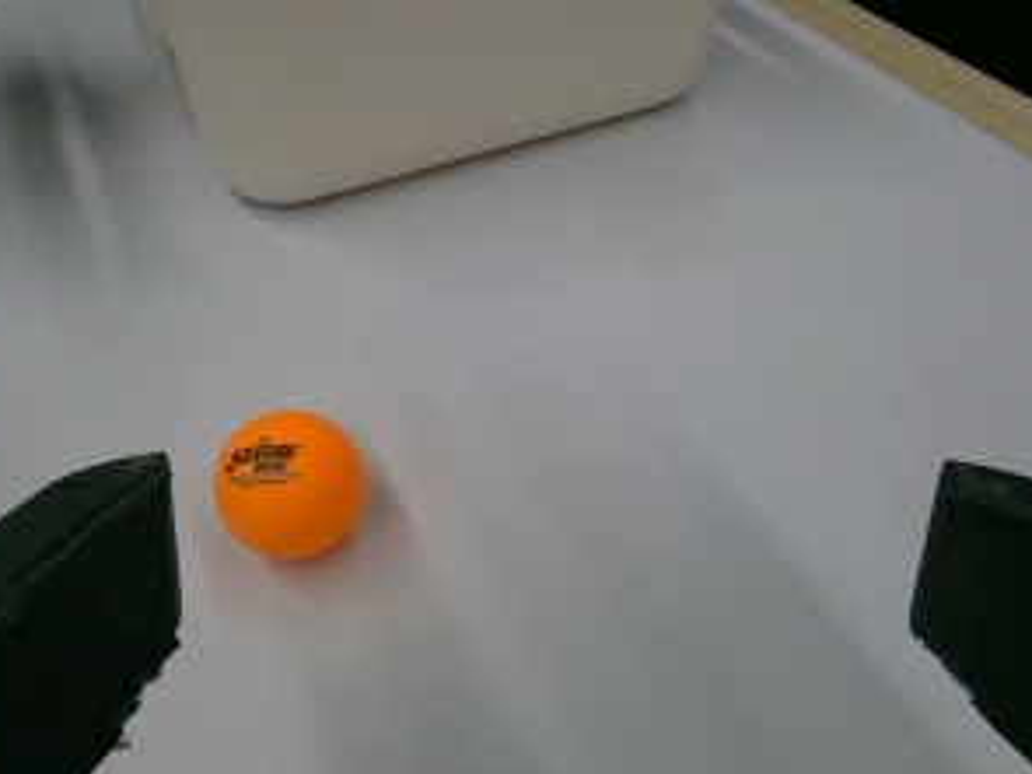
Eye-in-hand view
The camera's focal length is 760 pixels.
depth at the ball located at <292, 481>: 18.9cm
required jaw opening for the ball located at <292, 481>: 3.8cm
